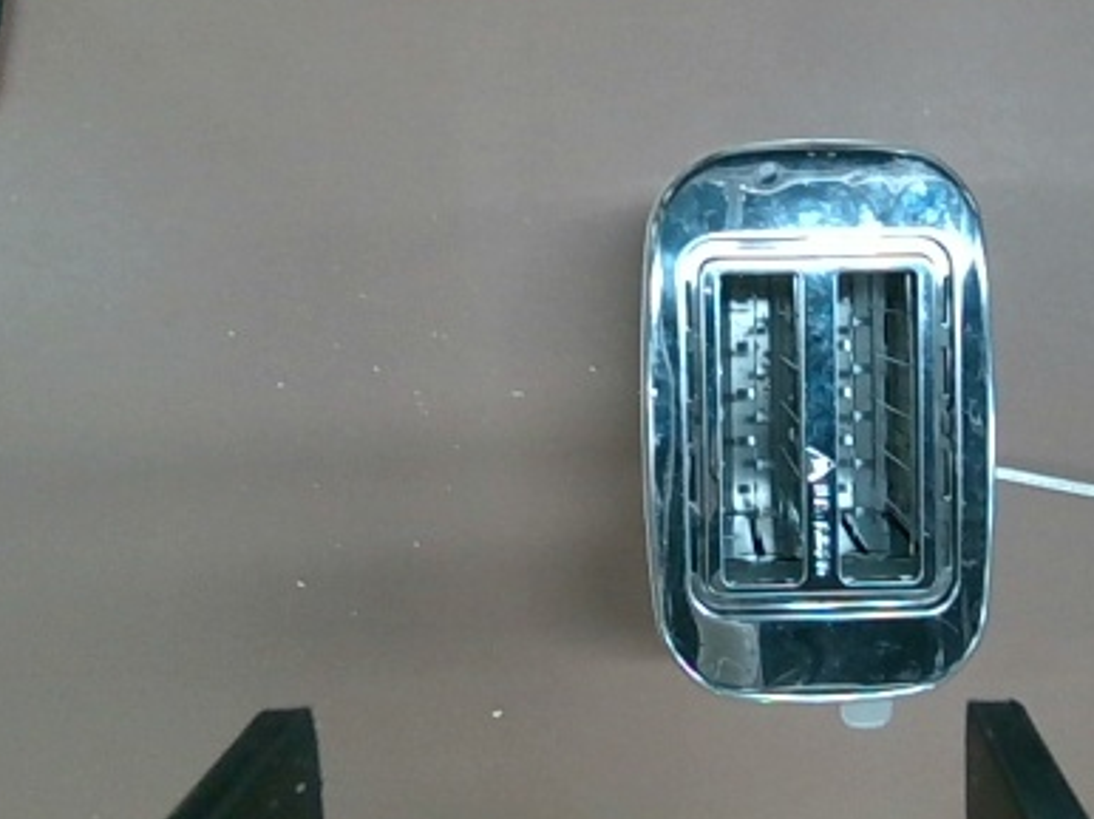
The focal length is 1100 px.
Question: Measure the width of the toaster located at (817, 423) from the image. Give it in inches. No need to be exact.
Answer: 6

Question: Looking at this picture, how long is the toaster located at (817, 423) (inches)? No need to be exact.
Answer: 10

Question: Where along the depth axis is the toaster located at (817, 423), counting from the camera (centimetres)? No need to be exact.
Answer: 48

